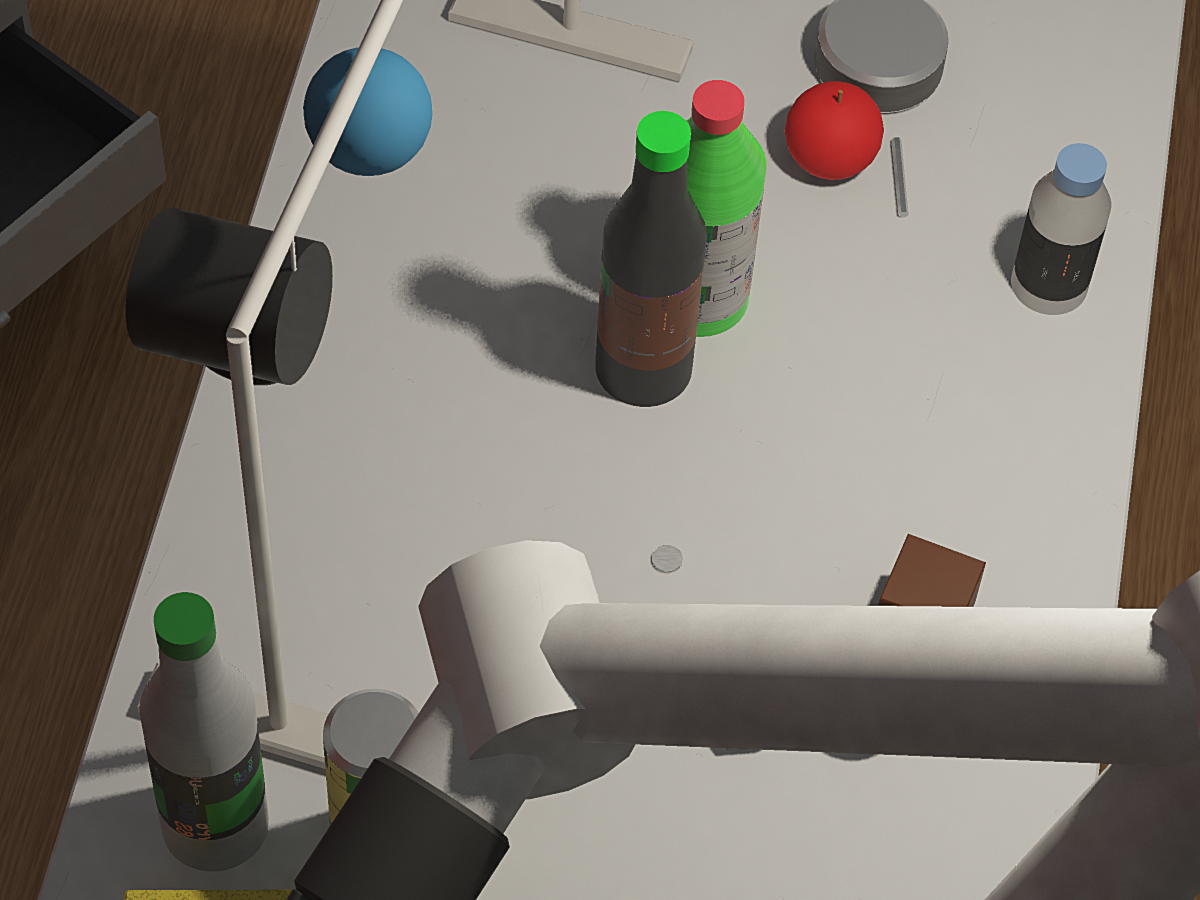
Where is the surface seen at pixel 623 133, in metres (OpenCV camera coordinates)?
(0.015, -0.205, 2.023)

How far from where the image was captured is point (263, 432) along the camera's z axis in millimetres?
1889

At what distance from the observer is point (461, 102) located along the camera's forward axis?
203.2cm

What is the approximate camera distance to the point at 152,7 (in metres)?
3.241

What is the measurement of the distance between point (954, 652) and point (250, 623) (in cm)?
62.8

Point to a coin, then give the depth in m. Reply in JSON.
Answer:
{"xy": [667, 559], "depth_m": 1.849}

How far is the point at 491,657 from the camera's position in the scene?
141.5 cm

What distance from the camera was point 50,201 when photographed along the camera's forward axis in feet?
9.308

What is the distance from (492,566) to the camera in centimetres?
143.5

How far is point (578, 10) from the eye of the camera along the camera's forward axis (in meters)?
2.040

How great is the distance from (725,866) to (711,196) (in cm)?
38.8

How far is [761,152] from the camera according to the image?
1.841 metres

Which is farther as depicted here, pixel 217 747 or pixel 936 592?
pixel 936 592

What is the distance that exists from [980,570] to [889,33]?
1.355ft

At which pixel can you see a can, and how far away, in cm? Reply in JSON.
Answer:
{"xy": [883, 49], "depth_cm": 202.4}

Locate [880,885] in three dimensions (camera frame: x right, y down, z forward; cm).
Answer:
(15.6, 24.3, 174.2)

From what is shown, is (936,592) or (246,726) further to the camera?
(936,592)

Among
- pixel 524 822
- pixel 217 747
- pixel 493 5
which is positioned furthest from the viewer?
pixel 493 5

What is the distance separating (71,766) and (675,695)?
1.493m
